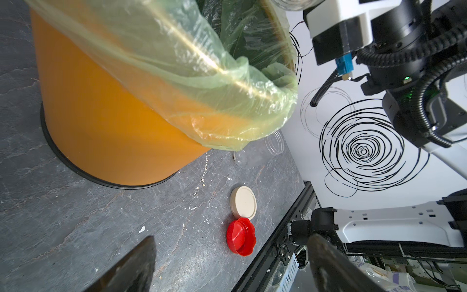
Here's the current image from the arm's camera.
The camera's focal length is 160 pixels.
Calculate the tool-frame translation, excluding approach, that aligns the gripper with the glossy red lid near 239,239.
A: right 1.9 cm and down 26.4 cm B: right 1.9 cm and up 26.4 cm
A

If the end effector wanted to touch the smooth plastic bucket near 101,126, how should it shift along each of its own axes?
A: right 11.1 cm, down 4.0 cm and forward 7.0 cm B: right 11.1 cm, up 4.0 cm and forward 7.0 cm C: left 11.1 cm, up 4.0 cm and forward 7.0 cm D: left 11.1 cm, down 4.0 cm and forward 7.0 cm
C

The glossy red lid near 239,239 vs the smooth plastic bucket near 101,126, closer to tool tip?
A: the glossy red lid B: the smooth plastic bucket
B

